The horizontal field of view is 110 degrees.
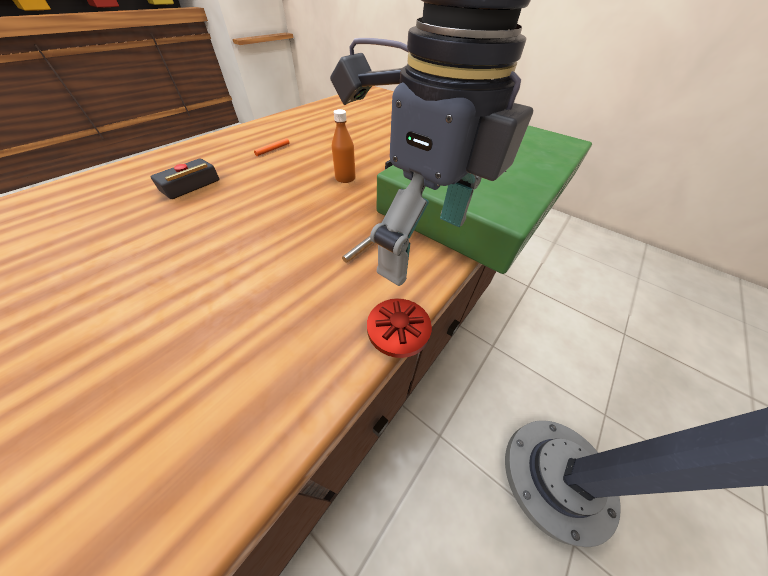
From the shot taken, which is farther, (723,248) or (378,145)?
(723,248)

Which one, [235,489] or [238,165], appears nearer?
[235,489]

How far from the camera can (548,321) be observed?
4.632ft

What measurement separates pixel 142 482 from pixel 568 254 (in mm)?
2114

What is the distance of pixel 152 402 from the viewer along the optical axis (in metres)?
0.329

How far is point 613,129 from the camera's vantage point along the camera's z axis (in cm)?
162.0

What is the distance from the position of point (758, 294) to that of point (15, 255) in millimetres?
3060

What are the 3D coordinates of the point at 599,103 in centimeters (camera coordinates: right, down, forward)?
(127.6, -109.2, 159.2)

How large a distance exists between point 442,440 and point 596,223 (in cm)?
193.4

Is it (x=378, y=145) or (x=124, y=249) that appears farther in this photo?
(x=378, y=145)

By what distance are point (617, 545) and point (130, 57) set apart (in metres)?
4.093

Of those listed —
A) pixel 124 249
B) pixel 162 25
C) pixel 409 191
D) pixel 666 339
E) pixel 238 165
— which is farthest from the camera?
pixel 162 25

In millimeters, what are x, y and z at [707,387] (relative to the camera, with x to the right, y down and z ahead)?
(1452, 447, 1207)

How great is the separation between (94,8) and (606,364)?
169.44 inches

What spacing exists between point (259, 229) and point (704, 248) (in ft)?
8.285

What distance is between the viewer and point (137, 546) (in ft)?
0.816

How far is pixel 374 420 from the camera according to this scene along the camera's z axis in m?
0.698

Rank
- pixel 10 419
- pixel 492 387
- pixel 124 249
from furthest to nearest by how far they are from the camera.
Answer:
pixel 492 387 > pixel 124 249 > pixel 10 419

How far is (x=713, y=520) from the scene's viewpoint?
0.910 meters

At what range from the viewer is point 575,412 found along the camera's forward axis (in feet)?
3.680

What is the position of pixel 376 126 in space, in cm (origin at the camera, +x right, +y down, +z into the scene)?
(-2.6, -55.1, 91.8)

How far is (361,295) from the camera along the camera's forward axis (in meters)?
0.445

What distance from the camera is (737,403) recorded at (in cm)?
116.5
